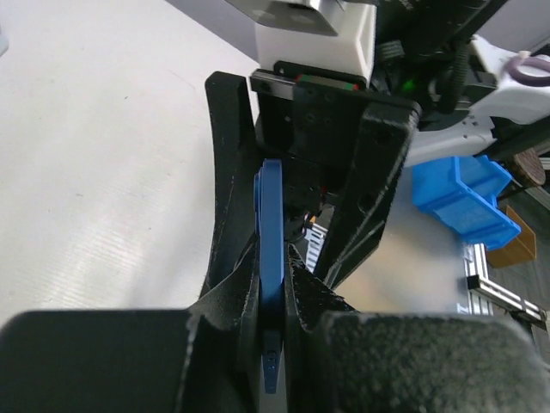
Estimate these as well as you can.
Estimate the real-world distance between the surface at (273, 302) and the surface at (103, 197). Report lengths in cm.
About 35 cm.

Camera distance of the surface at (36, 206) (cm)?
Roughly 35 cm.

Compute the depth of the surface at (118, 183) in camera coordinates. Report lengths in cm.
Somewhere near 40 cm.

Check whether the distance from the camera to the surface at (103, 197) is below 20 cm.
no

